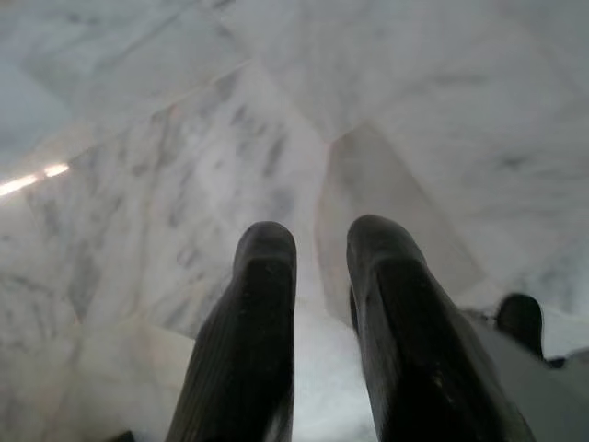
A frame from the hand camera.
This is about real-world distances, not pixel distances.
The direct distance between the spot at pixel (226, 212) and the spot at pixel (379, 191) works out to 27 cm.
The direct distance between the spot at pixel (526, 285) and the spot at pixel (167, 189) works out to 65 cm.
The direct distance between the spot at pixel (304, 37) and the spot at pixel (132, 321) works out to 60 cm.
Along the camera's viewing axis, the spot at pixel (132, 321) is 69 cm out.
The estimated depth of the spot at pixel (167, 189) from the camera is 69 cm.
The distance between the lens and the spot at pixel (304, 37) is 67 cm.
